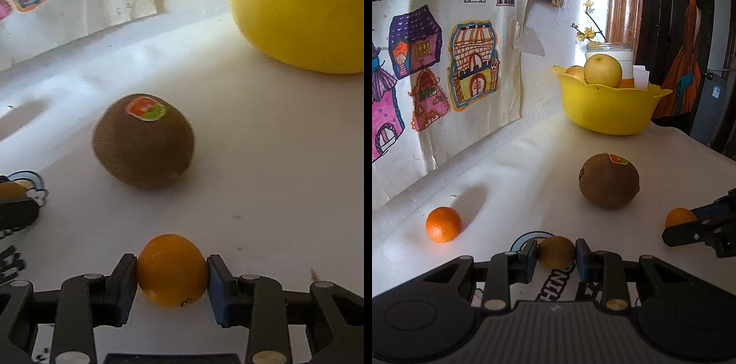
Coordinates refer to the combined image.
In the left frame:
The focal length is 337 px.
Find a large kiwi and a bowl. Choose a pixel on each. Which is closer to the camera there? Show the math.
Large kiwi: pixel (144, 141), depth ≈ 18.5 cm
Bowl: pixel (325, 27), depth ≈ 20.5 cm
Comparison: 18.5 < 20.5
Closer to the camera: large kiwi
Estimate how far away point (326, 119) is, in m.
0.23
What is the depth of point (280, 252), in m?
0.17
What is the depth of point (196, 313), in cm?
16.1
